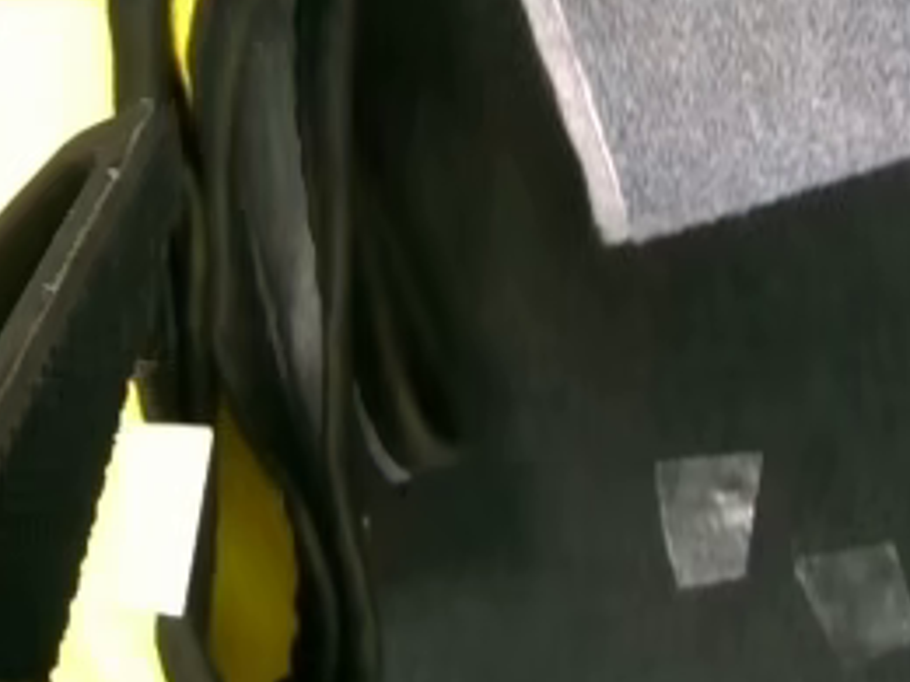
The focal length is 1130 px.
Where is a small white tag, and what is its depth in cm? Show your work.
Pixel: (155, 470)
Opposite edges: (129, 611), (166, 426)
Size in pixels = sqrt((166 - 129)^2 + (611 - 426)^2) = 189 px
Actual size: about 2.4 cm
Distance from the camera = focal length * actual size / size in pixels = 1130 * 2.4 / 189 = 14.3 cm
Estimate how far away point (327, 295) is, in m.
0.17
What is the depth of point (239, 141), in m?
0.17
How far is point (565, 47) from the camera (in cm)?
19.4
